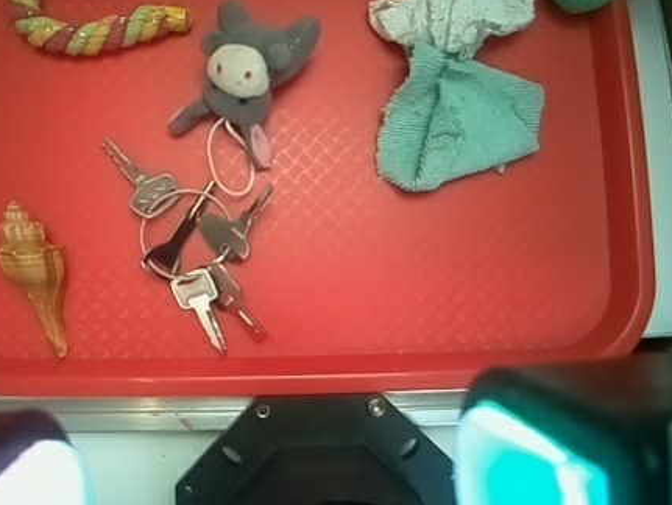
I'd like to know which is nearer the camera: the spot at (615, 173) or the shell at (35, 271). Use a full sentence.
Of the spot at (615, 173) and the shell at (35, 271), the lower depth value goes to the shell at (35, 271).
Not the pixel distance, the real one: how far is the red tray at (613, 192) from the spot at (245, 300)? Reply in plain English.
Straight-line distance, the red tray at (613, 192) to the spot at (245, 300): 22.0 cm.
Length of the straight line joining the small grey stuffed toy at (240, 72) and the shell at (35, 271)? Use a full sentence.
The actual distance between the small grey stuffed toy at (240, 72) and the shell at (35, 271) is close to 15.3 cm.
How far off is the small grey stuffed toy at (240, 72) from whoever took this picture? Use a full sentence.
The depth of the small grey stuffed toy at (240, 72) is 25.9 cm.
What depth would a depth sensor at the camera report for the red tray at (613, 192)? Tell me briefly.
The red tray at (613, 192) sits 30.7 cm from the camera.
